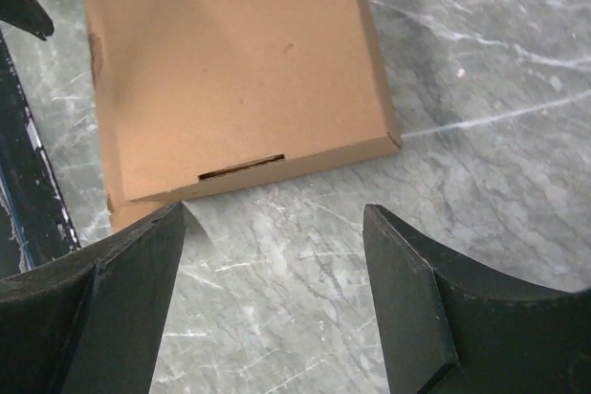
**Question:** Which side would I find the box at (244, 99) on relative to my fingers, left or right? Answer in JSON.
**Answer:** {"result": "left"}

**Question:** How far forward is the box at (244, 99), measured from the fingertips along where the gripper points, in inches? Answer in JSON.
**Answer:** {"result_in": 4.4}

